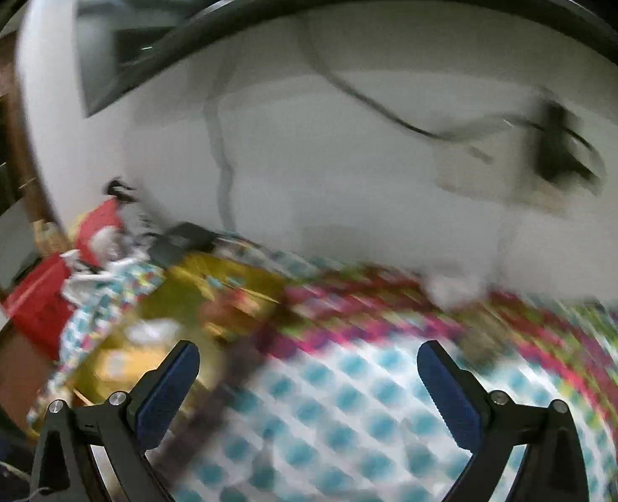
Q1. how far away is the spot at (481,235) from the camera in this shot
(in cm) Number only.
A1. 25

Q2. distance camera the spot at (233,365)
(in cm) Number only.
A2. 21

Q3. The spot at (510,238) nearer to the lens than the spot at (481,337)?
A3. No.

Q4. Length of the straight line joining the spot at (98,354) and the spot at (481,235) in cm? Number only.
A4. 44

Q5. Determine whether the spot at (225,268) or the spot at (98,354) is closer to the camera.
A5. spot at (98,354)

